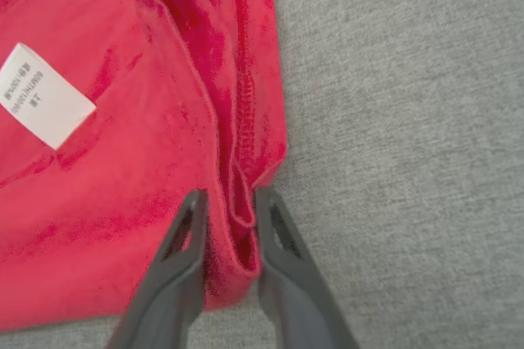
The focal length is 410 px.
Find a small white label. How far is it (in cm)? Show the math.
Position in the image: (32, 90)
Edges: (17, 120), (58, 74)
Apparent span = sqrt((58 - 17)**2 + (120 - 74)**2) = 62 px
Real span ~ 2.3 cm
Depth = focal length * real span / apparent span = 410 * 2.3 / 62 = 15.2 cm
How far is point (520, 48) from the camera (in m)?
0.113
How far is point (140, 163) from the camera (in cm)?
14.2
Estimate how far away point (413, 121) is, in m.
0.118
